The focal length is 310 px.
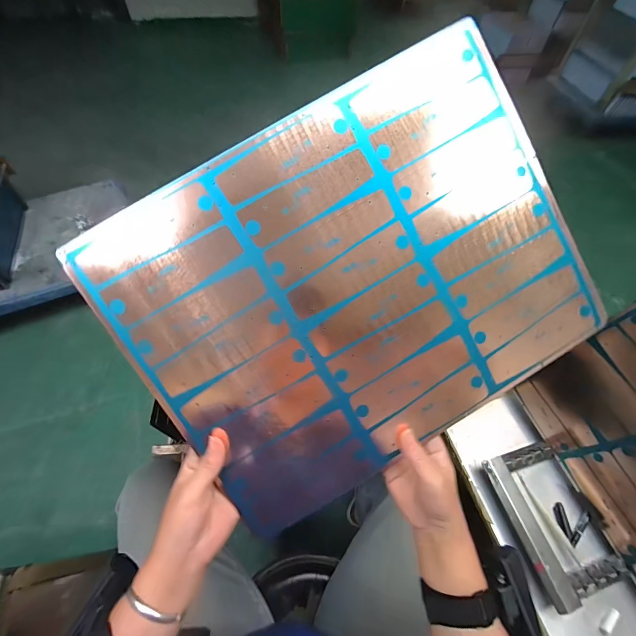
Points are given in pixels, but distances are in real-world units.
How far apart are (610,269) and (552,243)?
4.144ft

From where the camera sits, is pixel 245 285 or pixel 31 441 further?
pixel 31 441

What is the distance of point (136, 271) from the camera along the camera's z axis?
288mm

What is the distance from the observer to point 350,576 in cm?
50.6

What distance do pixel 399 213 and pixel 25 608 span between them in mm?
924

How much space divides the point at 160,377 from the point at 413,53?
392 mm

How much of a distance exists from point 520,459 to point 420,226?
0.456 m

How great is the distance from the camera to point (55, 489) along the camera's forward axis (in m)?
0.903

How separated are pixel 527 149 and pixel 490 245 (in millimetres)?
104

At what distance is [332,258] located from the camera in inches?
11.98

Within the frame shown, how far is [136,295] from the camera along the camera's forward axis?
290mm

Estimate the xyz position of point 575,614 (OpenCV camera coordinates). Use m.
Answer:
(0.364, 0.419, 0.442)

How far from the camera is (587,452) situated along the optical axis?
1.571ft

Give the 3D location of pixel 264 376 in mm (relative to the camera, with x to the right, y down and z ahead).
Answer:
(-53, 58, 309)

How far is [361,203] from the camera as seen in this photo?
0.994 feet

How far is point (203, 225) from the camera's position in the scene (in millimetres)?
301

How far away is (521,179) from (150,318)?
0.393 metres

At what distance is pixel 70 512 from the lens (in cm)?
87.5

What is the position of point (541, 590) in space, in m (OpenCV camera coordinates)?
(0.316, 0.385, 0.442)

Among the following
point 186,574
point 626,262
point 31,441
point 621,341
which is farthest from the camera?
point 626,262

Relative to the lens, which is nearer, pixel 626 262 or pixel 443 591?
pixel 443 591

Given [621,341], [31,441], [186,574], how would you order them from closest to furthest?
[186,574], [621,341], [31,441]

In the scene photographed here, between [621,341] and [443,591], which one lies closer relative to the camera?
[443,591]
